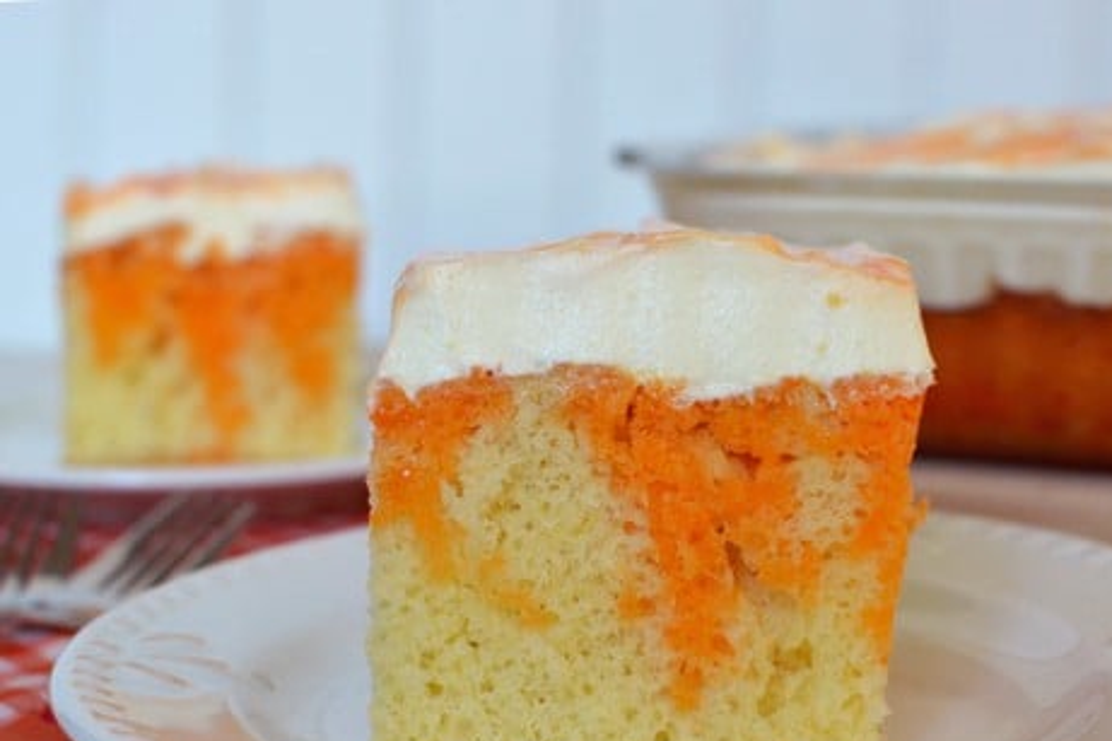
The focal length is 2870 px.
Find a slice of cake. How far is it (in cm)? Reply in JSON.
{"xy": [640, 515], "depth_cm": 35.2}
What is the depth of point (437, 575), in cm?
35.3
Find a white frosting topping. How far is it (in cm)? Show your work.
Pixel: (659, 312)
Edge pixels: (394, 312), (920, 317)
Apparent span = √((920 - 394)² + (317 - 312)²) = 526 px
Real span ≈ 6.4 cm
Depth = focal length × real span / apparent span = 2870 × 6.4 / 526 = 34.9 cm
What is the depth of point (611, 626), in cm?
35.4
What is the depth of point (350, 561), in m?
0.43
